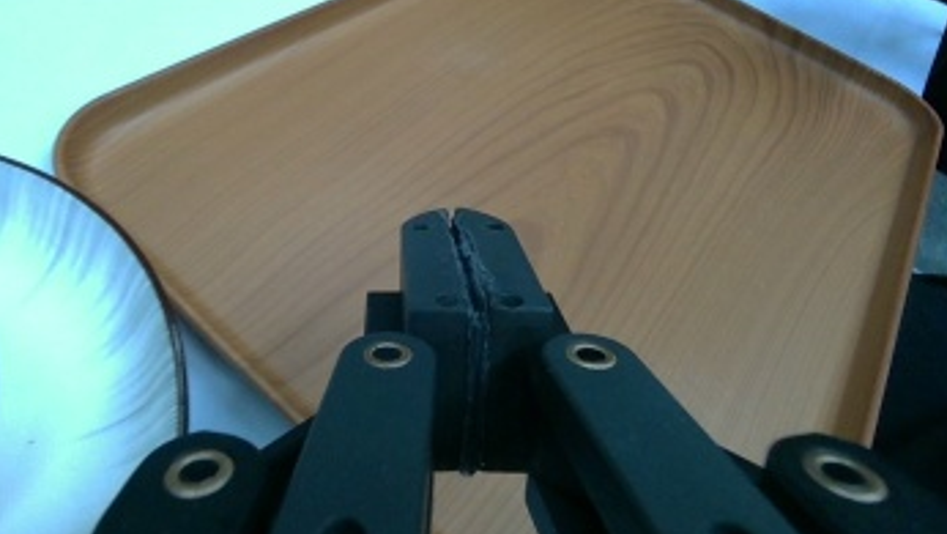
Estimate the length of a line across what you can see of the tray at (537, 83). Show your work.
Real span ~ 36.2 cm
Edge pixels: (62, 135), (921, 212)
Apparent span = sqrt((921 - 62)**2 + (212 - 135)**2) = 862 px
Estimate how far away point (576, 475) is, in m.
0.07
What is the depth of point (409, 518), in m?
0.05
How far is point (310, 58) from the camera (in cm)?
27.2
